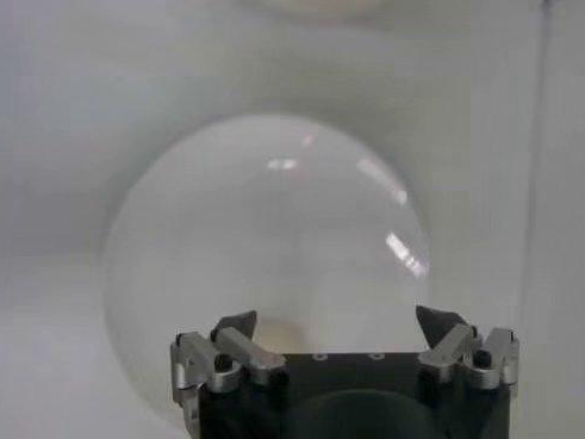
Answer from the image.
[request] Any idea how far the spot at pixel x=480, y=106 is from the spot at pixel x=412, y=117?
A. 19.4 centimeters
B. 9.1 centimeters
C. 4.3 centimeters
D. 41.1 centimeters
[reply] B
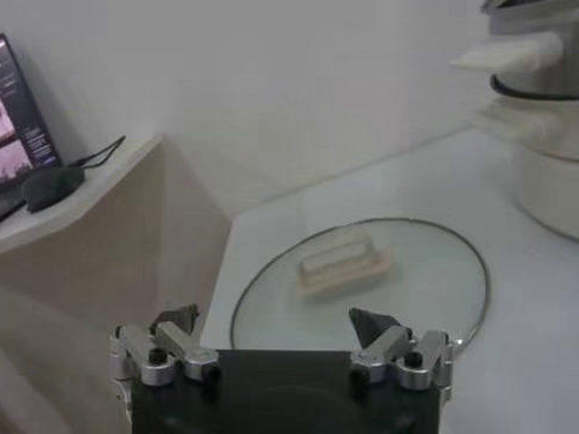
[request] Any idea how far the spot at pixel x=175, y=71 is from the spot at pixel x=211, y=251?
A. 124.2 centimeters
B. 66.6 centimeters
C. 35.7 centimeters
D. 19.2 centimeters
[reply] C
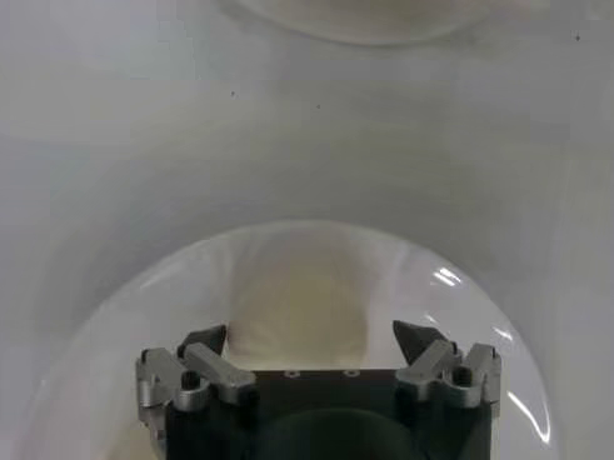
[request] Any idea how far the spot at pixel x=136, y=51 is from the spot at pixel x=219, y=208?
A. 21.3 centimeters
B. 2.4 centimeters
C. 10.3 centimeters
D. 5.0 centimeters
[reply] C
